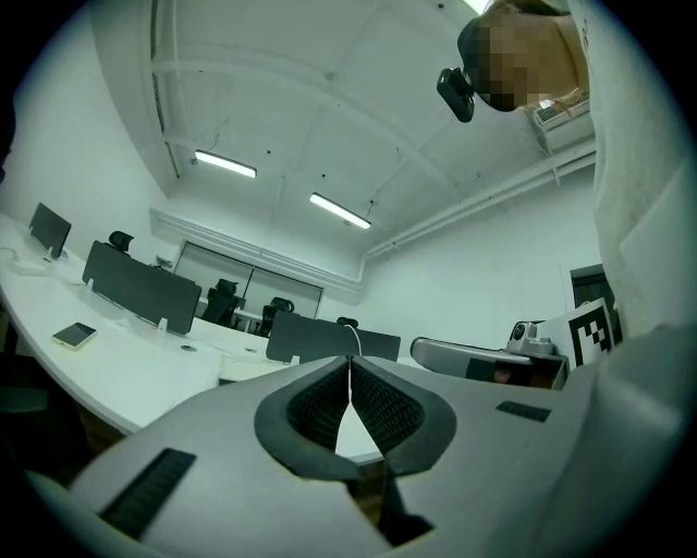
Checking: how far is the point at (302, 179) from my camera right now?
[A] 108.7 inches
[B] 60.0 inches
[A]
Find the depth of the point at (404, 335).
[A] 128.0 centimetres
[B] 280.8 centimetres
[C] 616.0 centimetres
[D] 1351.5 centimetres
[B]
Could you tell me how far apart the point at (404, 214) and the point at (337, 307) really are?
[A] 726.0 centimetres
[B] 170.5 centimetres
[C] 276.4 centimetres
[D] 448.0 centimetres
[C]
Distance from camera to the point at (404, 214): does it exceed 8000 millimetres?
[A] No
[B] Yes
[A]
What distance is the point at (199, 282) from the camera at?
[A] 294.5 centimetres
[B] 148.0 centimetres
[A]
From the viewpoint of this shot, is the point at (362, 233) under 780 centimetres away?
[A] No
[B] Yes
[B]
